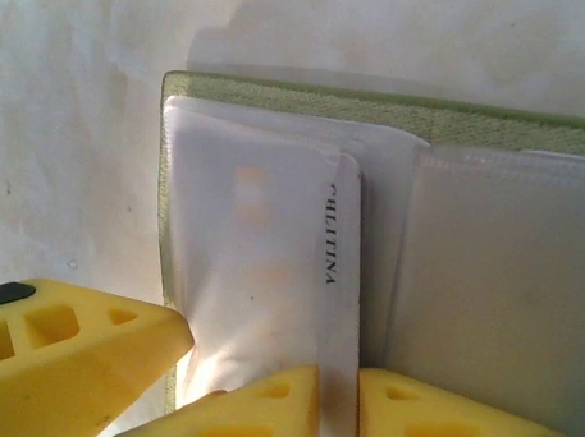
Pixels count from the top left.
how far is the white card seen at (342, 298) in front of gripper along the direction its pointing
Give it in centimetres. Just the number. 0.7
